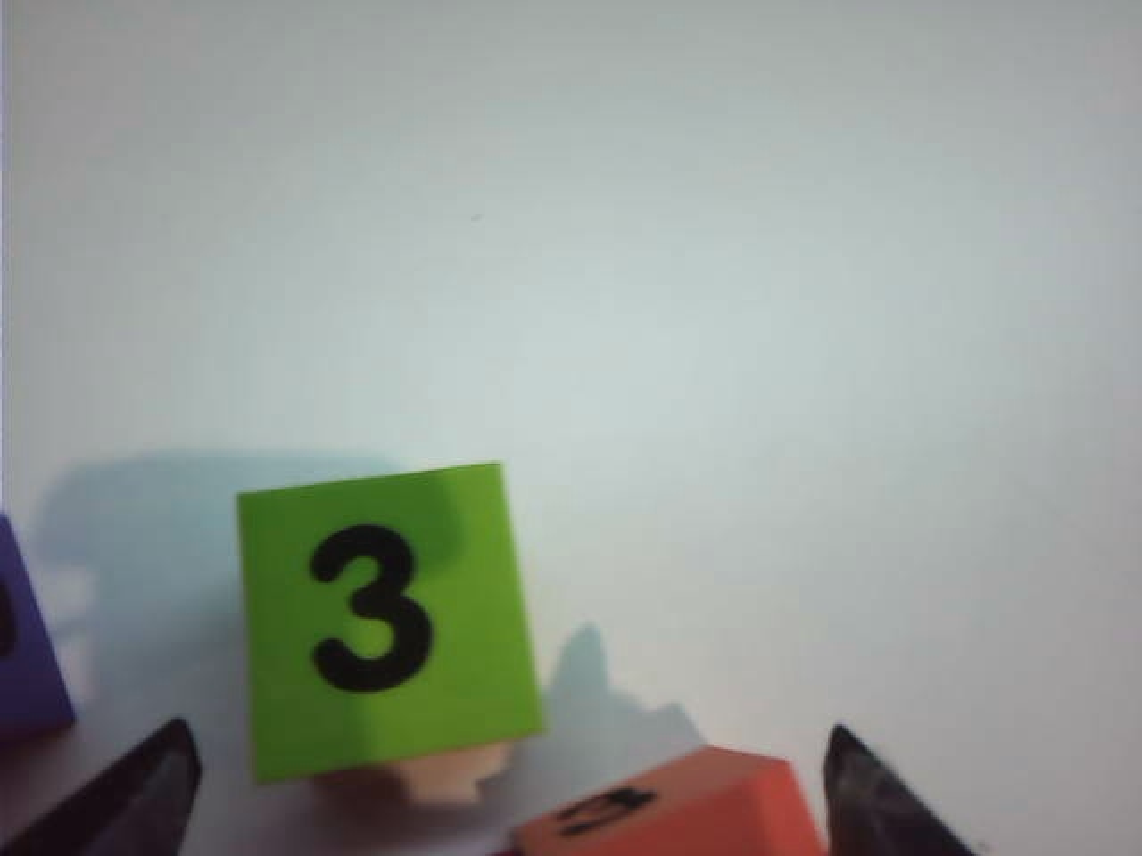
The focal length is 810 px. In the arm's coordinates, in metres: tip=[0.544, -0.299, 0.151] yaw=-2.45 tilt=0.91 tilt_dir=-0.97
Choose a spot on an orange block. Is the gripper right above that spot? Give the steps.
Orange block: pixel (716, 801)
Where the gripper would land: (490, 763)
Error right in the image ≈ 0.040 m
Error up in the image ≈ -0.006 m
Image right, in the arm's axes = (cos(yaw), sin(yaw)) = (cos(-2.45), sin(-2.45)) = (-0.770, -0.638)
Image up, in the arm's axes = (-sin(yaw), cos(yaw)) = (0.638, -0.770)
Move = error right · image right + error up · image up = 0.040 · (-0.770, -0.638) + (-0.006) · (0.638, -0.770) = (-0.035, -0.021) m
Goal = tip + move = (0.544, -0.299) + (-0.035, -0.021) = (0.509, -0.320) m
Distance to move = √((-0.035)² + (-0.021)²) = 0.041 m
Lined up (within 0.02 m)? 0.041 ≥ 0.02, so no
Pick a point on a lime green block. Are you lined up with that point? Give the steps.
Lime green block: pixel (389, 651)
Where the gripper would land: (490, 763)
Error right in the image ≈ -0.019 m
Error up in the image ≈ 0.017 m
Image right, in the arm's axes = (cos(yaw), sin(yaw)) = (cos(-2.45), sin(-2.45)) = (-0.770, -0.638)
Image up, in the arm's axes = (-sin(yaw), cos(yaw)) = (0.638, -0.770)
Move = error right · image right + error up · image up = -0.019 · (-0.770, -0.638) + 0.017 · (0.638, -0.770) = (0.025, -0.001) m
Goal = tip + move = (0.544, -0.299) + (0.025, -0.001) = (0.569, -0.300) m
Distance to move = √(0.025² + (-0.001)²) = 0.025 m
Lined up (within 0.02 m)? 0.025 ≥ 0.02, so no
